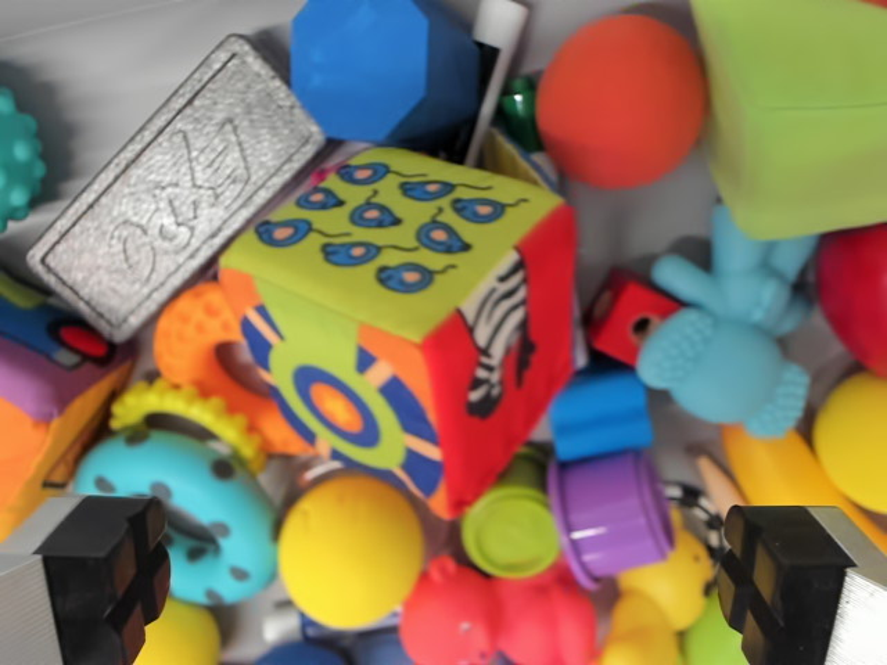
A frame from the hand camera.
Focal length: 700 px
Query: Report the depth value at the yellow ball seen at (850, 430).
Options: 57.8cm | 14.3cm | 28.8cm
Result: 28.8cm
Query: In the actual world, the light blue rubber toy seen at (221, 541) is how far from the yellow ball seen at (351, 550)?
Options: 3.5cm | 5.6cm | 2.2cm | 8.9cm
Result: 5.6cm
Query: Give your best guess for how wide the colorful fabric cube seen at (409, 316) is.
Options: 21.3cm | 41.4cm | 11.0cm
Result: 11.0cm
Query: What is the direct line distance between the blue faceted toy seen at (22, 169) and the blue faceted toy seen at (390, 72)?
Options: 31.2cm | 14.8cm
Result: 14.8cm
